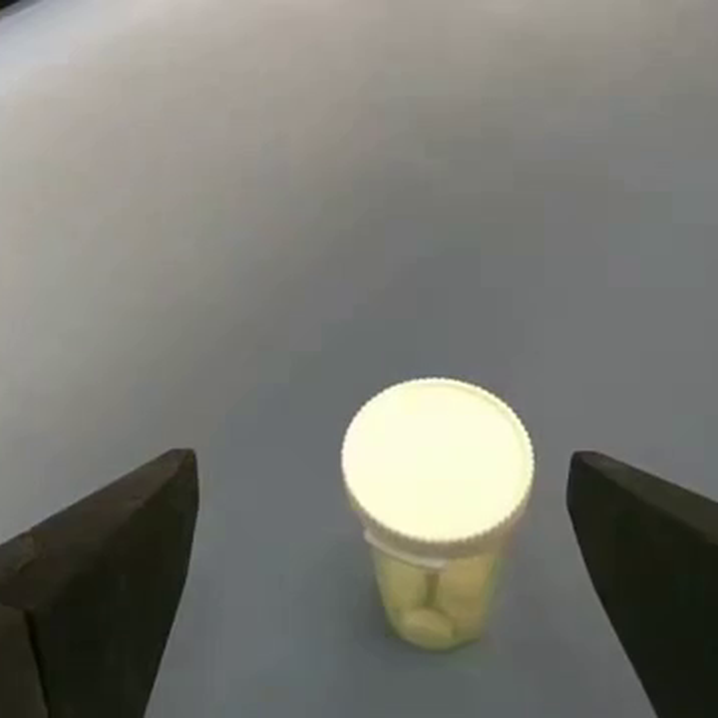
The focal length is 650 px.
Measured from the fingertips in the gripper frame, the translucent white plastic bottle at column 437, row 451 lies 0.6 cm right, 1.2 cm up and 1.4 cm back.
